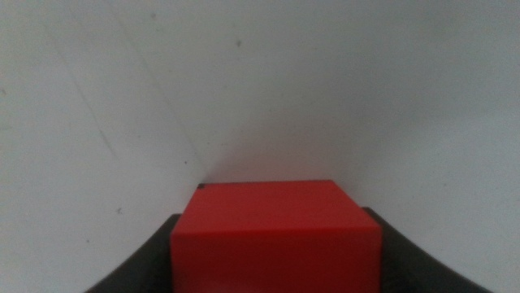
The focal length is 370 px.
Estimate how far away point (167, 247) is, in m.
0.093
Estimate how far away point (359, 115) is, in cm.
13.2
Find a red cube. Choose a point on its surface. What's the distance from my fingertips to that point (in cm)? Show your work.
Where the fingertips would meet: pixel (275, 236), depth: about 11.9 cm
Red cube: pixel (271, 237), depth: about 9.1 cm
Ahead = object depth - fingertip depth = 9.1 - 11.9 = -2.8 cm
Right of the fingertips: about -0.2 cm
Down from the fingertips: about -0.7 cm
Total distance = sqrt(ahead^2 + right^2 + down^2) = sqrt((-2.8)^2 + (-0.2)^2 + (-0.7)^2) = 2.9 cm
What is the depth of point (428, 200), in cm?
13.8
